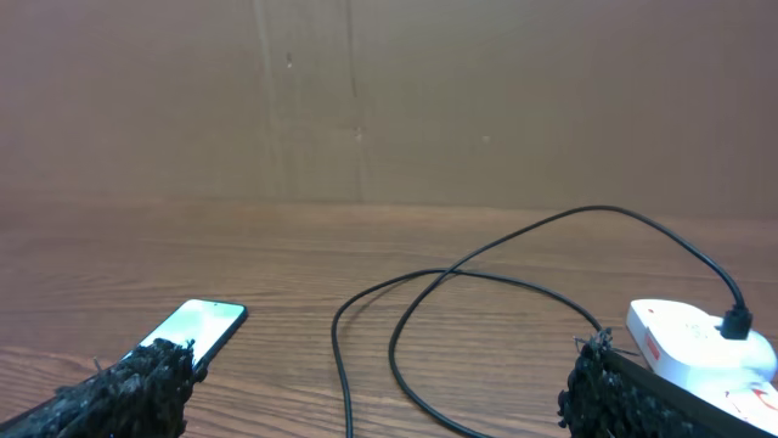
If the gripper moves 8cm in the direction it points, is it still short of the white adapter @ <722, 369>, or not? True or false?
true
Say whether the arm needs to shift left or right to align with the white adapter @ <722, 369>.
right
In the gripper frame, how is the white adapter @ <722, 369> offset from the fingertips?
right 22.2cm; down 12.7cm; forward 12.3cm
